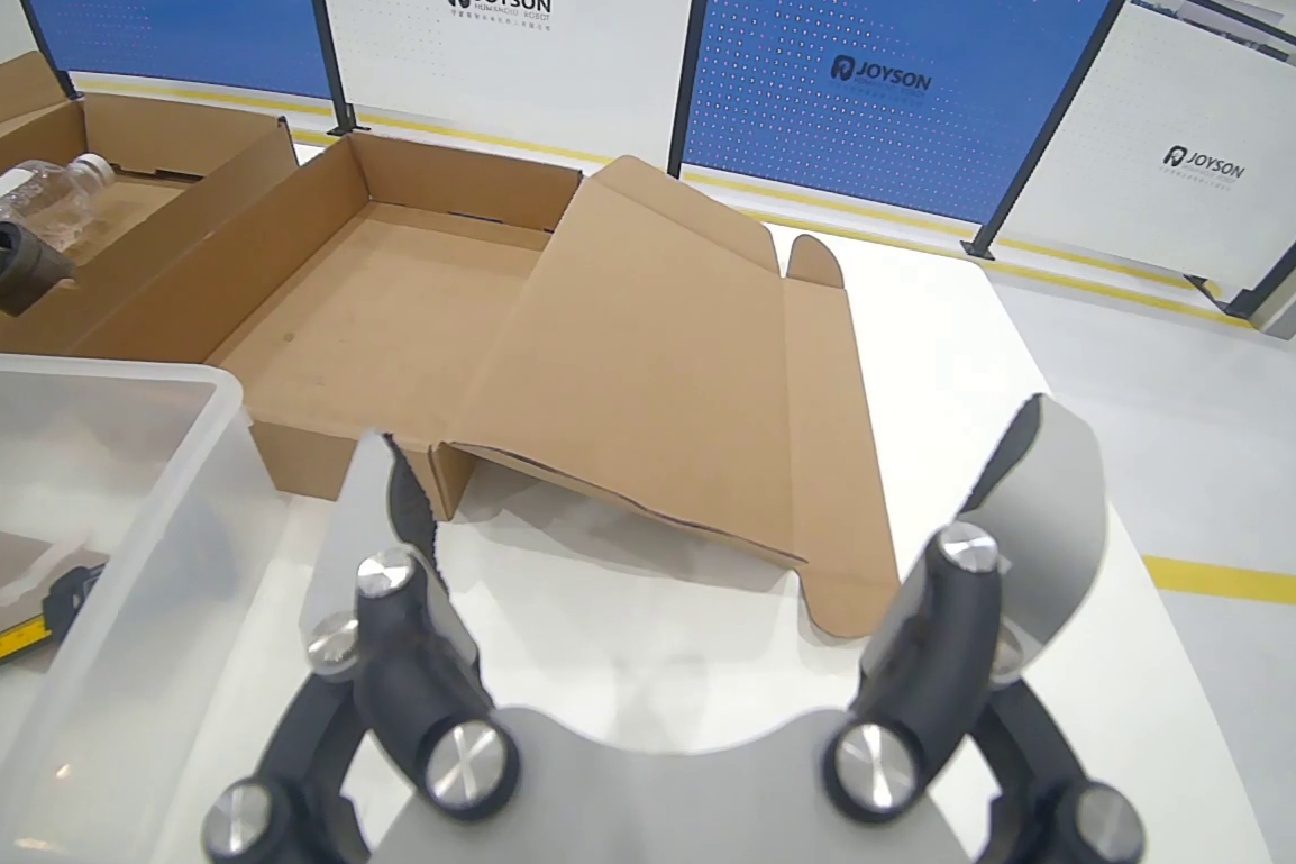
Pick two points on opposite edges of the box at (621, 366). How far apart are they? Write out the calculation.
True size ≈ 47.7 cm
Opposite edges: (186, 252), (870, 432)
Apparent size = √((870 − 186)² + (432 − 252)²) = 707 px
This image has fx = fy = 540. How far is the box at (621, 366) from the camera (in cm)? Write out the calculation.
Depth = focal length × true size ÷ apparent size = 540 × 47.7 ÷ 707 = 36.4 cm
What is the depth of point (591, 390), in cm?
31.1
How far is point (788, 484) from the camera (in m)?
0.332
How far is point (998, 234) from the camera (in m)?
2.425
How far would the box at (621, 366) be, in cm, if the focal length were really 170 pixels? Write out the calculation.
Depth = focal length × true size ÷ apparent size = 170 × 47.7 ÷ 707 = 11.5 cm
